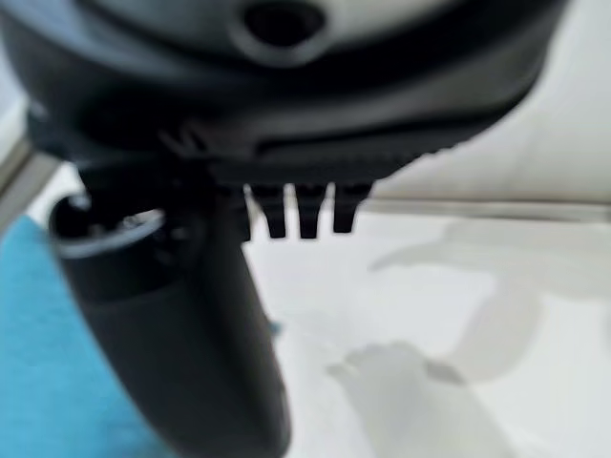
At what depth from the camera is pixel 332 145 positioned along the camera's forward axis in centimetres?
6.4

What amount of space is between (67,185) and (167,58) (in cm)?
56.2

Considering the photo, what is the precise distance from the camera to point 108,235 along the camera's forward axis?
0.060 metres

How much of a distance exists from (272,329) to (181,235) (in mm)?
337

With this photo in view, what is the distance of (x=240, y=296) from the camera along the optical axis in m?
0.078

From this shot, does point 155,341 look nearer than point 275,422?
Yes

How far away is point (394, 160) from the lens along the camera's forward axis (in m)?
0.067

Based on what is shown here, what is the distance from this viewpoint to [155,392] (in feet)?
0.239

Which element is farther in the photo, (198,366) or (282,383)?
(282,383)

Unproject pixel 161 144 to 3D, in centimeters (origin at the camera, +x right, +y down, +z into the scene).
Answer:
(-2.9, -1.9, 5.9)

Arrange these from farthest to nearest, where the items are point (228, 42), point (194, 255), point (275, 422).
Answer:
1. point (275, 422)
2. point (194, 255)
3. point (228, 42)

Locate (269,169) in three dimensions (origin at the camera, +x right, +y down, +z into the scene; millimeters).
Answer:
(-9, -17, 71)

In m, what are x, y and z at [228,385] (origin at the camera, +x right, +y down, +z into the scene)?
(-0.021, 0.040, 0.078)

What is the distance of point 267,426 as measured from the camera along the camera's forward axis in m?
0.092

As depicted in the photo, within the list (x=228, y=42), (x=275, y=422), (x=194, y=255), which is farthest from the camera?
(x=275, y=422)

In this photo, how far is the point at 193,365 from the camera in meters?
0.072

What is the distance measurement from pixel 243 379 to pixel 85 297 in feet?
0.146

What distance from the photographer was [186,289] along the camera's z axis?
6.5 centimetres

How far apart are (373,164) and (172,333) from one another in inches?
2.46

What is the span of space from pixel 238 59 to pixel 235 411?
0.087 meters

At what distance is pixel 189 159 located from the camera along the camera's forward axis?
0.063 metres

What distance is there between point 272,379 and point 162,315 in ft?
0.146

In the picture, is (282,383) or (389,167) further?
(282,383)
